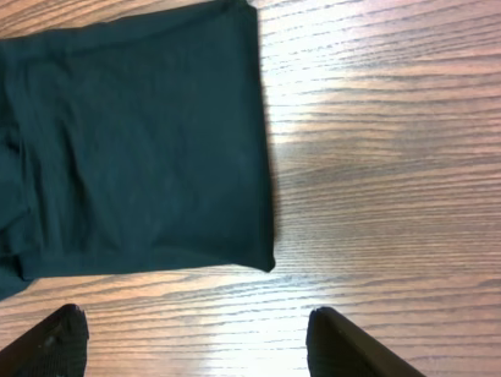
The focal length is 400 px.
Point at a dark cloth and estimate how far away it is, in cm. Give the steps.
Position in the image: (72, 136)
Endpoints: (43, 32), (76, 274)
Apparent span = sqrt((76 - 43)**2 + (274 - 32)**2) = 244 px
Physical span ~ 21.6 cm
Distance from the camera = focal length * physical span / apparent span = 400 * 21.6 / 244 = 35.4 cm
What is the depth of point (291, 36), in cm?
29.8
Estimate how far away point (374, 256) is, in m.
0.314
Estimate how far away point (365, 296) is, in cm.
32.2
